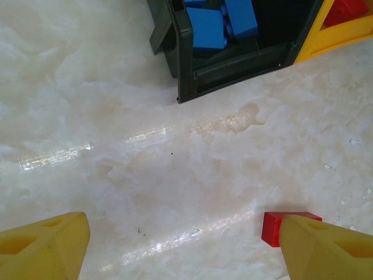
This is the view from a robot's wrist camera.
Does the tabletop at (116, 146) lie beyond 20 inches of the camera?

No

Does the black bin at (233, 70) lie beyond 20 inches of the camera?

No

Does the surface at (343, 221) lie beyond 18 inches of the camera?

No

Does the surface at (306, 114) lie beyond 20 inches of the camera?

No

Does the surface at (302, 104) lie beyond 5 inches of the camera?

Yes

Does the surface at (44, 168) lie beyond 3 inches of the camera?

Yes

